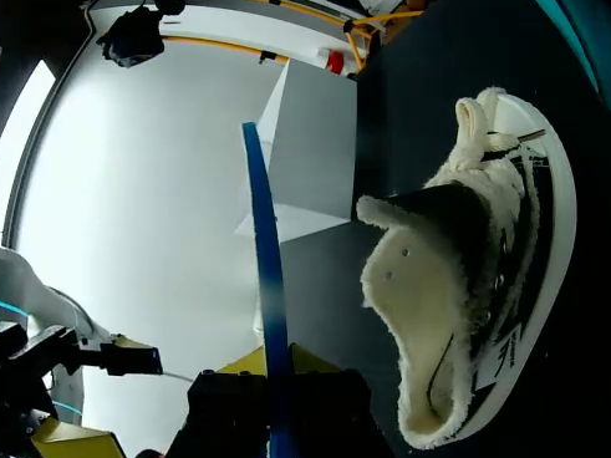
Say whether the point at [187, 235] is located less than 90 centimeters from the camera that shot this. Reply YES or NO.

NO

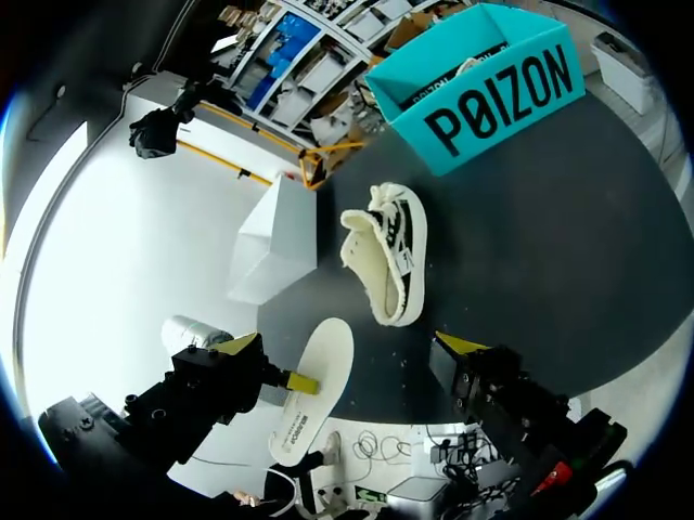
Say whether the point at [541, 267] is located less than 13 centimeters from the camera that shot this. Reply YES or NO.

NO

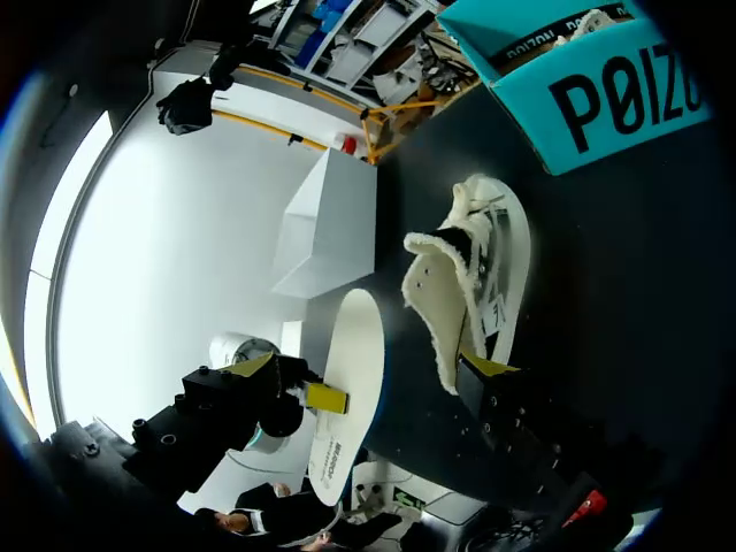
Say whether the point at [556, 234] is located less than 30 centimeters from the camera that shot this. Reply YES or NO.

YES

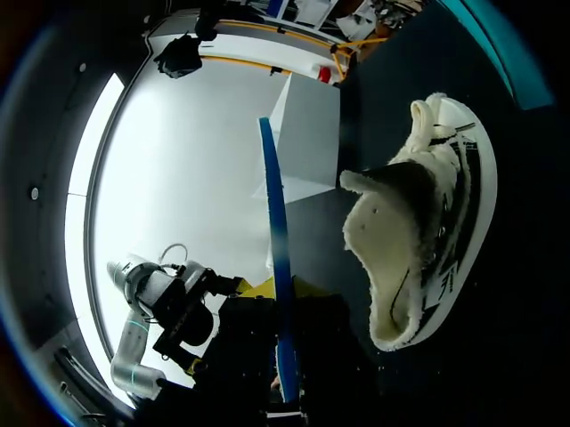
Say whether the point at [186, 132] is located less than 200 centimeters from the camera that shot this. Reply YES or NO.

YES

